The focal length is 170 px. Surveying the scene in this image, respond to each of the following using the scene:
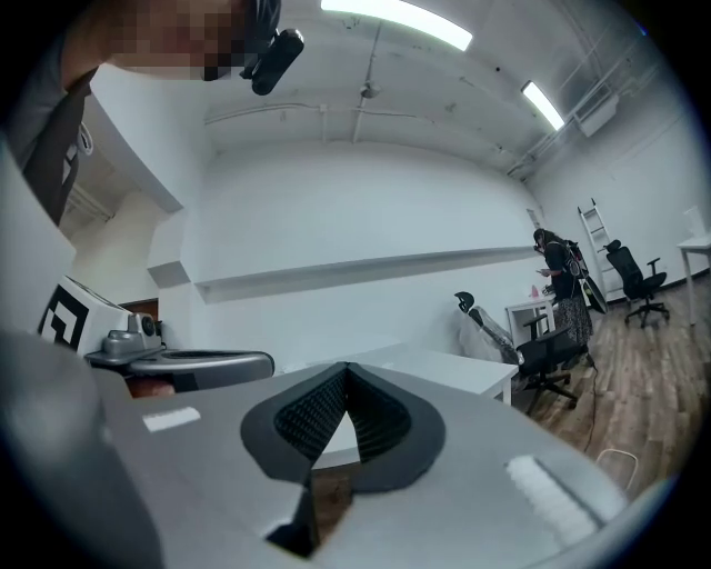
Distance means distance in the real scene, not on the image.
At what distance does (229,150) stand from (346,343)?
8.097 ft

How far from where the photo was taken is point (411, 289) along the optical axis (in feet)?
4.848

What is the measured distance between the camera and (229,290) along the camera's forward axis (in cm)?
122.9

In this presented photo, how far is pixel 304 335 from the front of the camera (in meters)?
1.249

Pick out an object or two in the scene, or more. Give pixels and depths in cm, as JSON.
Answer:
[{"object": "table", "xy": [444, 371], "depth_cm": 59.8}]

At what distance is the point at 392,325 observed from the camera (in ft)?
4.496

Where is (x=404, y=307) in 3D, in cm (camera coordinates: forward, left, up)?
(142.6, -44.4, -22.7)

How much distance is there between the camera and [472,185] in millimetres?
1891

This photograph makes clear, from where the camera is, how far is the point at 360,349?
1.283 metres

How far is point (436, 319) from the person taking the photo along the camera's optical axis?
144.1 cm

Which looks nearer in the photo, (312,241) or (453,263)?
(312,241)

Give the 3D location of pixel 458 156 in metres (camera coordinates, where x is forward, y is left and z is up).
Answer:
(2.022, -1.633, 1.968)

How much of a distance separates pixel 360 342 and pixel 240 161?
2207 millimetres

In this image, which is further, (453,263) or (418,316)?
(453,263)

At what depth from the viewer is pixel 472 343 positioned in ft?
3.733

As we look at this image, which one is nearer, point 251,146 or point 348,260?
point 348,260

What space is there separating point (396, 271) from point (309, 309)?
82.4 centimetres

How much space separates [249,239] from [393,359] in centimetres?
137.9
